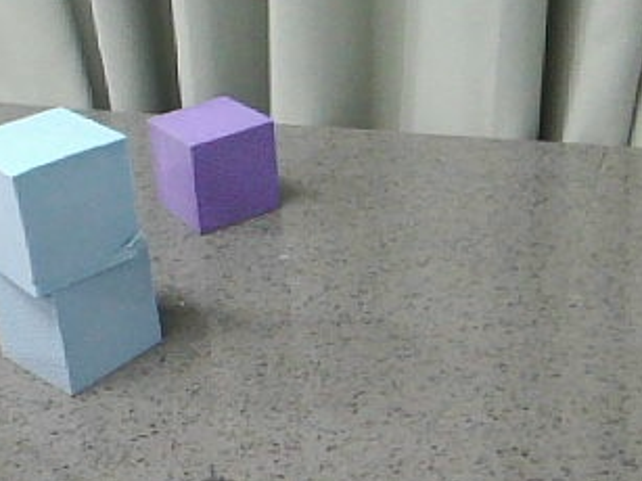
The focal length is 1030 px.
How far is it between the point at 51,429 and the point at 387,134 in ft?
1.25

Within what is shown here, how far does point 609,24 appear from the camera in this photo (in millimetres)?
693

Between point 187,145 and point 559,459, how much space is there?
0.928 ft

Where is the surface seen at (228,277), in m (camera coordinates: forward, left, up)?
(0.586, 0.052, -0.021)

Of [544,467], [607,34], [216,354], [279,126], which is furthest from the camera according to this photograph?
[279,126]

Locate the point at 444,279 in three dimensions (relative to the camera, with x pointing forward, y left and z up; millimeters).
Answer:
(576, -66, -21)

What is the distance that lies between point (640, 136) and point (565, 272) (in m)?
0.18

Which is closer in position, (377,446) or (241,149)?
(377,446)

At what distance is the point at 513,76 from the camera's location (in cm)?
72.6

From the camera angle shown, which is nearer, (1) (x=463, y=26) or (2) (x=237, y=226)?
(2) (x=237, y=226)

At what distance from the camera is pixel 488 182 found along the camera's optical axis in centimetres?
68.0

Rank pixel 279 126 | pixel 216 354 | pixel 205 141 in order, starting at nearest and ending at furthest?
pixel 216 354, pixel 205 141, pixel 279 126

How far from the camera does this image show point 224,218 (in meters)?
0.64

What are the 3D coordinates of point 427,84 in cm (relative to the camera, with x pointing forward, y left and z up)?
(76.5, -7.5, 11.1)

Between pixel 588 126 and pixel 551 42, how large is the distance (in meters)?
0.06

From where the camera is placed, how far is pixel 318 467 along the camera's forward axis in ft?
1.44

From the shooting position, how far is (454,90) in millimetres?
752

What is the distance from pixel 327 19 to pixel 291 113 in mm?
75

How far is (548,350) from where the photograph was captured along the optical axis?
1.689ft

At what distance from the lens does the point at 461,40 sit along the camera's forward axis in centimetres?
73.2

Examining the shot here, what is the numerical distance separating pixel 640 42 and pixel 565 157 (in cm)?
8.3

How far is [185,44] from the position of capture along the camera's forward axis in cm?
80.6

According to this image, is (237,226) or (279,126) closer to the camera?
(237,226)
